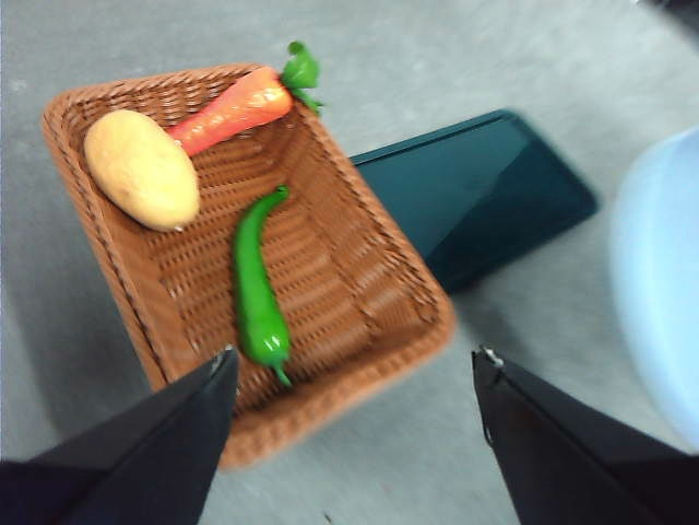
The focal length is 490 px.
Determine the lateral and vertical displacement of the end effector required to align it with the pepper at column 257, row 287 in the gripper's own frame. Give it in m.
left 0.070m, then down 0.065m
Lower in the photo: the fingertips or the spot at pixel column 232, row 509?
the spot at pixel column 232, row 509
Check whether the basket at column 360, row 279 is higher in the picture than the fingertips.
yes
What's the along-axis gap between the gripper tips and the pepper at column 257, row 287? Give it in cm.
20.3cm
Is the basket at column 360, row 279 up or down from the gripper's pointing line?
down
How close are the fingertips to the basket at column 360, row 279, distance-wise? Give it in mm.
259mm
